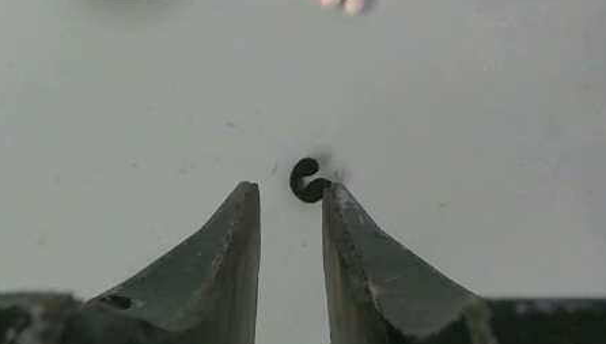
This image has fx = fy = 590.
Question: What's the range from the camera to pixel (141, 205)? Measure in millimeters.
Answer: about 353 millimeters

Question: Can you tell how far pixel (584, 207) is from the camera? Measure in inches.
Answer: about 15.3 inches

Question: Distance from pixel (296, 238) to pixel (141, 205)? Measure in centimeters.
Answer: about 9.6 centimeters

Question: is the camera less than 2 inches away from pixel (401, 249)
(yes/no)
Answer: no

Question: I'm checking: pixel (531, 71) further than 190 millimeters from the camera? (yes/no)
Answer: yes

